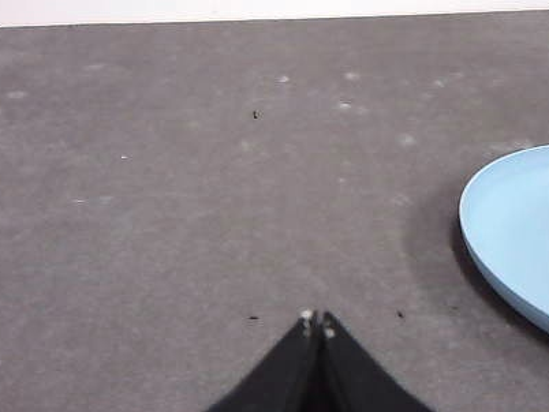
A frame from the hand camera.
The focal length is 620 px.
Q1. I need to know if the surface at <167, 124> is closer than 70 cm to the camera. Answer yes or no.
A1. yes

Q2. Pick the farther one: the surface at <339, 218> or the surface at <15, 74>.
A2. The surface at <15, 74> is more distant.

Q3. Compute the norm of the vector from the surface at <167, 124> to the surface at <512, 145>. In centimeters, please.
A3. Approximately 26.9 cm.

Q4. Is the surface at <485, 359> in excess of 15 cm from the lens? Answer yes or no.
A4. yes

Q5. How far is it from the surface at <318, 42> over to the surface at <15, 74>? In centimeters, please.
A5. Around 30.5 cm, point to point.

